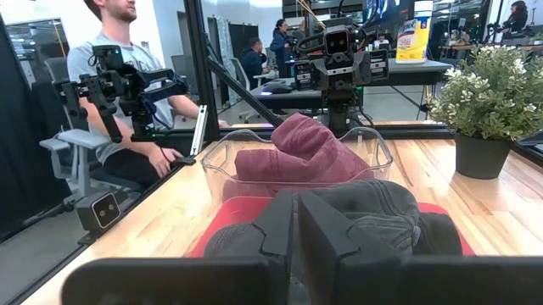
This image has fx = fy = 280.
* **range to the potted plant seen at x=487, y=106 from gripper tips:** 442mm
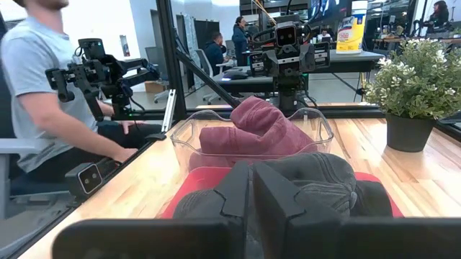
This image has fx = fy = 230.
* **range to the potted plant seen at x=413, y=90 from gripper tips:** 442mm
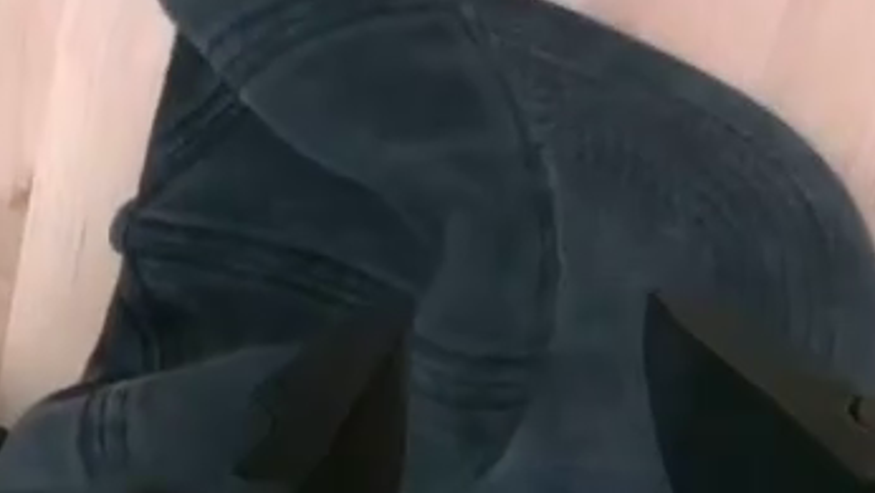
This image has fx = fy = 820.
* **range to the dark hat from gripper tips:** 79mm
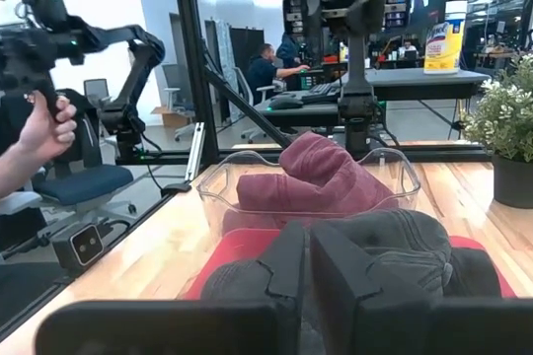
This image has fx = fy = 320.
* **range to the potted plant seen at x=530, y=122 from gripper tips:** 441mm
